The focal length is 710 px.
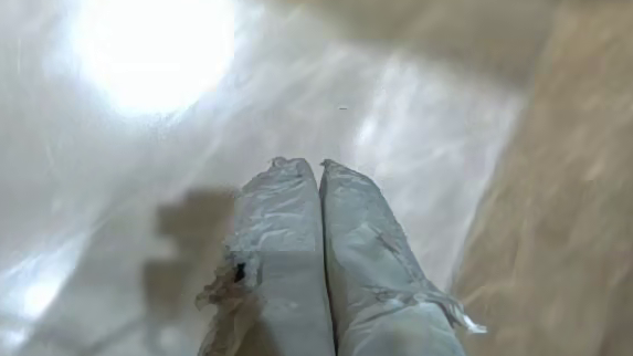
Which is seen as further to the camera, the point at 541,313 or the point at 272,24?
the point at 272,24

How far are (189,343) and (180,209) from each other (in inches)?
4.59

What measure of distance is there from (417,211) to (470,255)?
58mm

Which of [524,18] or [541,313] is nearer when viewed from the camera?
[541,313]

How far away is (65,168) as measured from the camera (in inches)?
22.38

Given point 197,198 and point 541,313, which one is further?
point 197,198

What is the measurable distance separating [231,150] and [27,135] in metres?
0.17

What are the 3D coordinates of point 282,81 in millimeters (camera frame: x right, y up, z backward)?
(-30, 79, -597)

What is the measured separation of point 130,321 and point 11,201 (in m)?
0.14

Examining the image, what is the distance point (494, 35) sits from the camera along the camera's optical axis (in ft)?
2.06

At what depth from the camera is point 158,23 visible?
1.885ft

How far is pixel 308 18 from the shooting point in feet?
1.96

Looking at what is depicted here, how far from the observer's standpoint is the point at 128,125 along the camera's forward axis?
0.58m

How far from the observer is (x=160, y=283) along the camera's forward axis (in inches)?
23.22

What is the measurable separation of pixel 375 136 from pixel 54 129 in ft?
0.87

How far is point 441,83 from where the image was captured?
623 mm

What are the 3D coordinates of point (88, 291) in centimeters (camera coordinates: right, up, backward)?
(-19.1, -9.5, -57.9)

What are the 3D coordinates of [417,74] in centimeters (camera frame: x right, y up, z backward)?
(8.3, 8.6, -61.8)

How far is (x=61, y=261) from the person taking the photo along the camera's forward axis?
573mm

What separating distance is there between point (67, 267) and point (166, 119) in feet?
0.48

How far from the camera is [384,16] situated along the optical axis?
61.0 centimetres
